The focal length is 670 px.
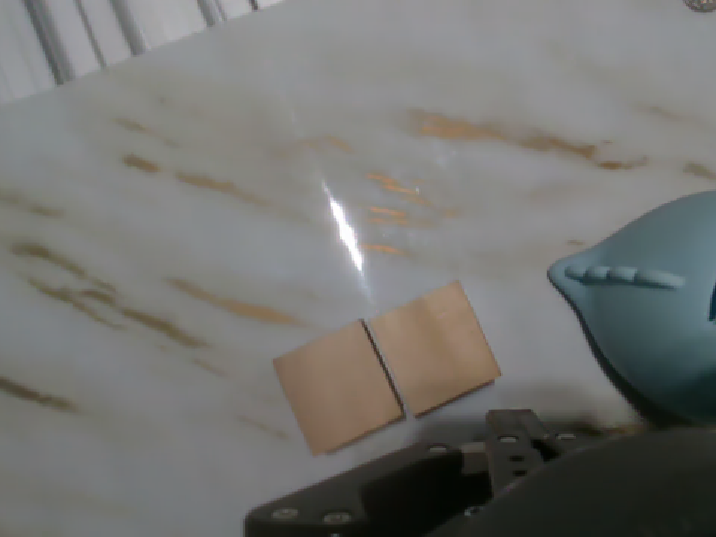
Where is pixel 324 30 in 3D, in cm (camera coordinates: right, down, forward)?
(-1.8, -13.2, 37.7)

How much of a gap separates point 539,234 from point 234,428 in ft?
0.638

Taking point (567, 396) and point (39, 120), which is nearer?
point (567, 396)

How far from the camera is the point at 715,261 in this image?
0.262m

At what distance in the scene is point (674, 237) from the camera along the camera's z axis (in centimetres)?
28.2

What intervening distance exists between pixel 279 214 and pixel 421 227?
78mm

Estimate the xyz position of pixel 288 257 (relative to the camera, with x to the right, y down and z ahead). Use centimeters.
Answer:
(-3.8, -0.6, 37.0)

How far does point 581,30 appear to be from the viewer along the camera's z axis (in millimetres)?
369

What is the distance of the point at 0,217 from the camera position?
0.380 metres

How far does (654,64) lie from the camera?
36.6 cm

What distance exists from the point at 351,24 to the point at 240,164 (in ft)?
0.325

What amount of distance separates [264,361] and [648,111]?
250 millimetres

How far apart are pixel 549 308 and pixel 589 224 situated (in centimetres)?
5.1

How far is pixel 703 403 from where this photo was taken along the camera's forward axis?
279mm

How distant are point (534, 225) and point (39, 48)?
291 millimetres

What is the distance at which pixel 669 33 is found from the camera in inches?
14.43

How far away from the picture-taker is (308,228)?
370mm

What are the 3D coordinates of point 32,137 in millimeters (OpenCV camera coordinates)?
(-178, -71, 382)

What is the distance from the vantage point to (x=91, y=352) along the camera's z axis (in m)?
0.371
